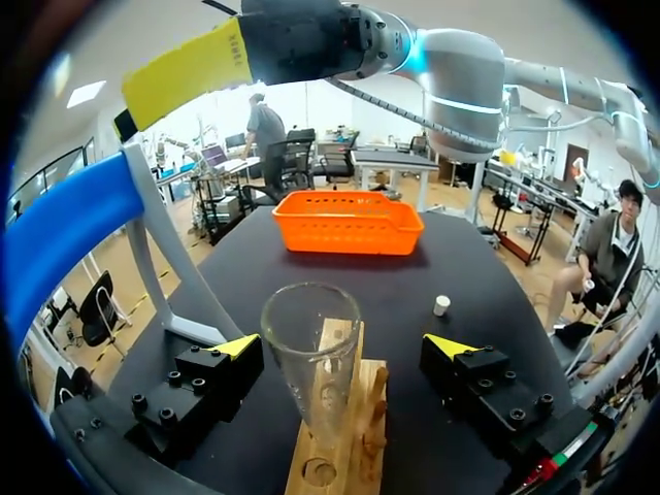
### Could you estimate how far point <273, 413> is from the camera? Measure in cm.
Approximately 18.7cm.

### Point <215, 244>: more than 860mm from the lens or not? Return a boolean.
True

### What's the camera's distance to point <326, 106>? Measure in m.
About 4.058m.

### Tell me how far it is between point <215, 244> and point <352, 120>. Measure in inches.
They're about 157.4in apart.

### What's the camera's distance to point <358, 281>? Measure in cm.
Roughly 37.6cm.

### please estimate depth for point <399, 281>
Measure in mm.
373mm or so.

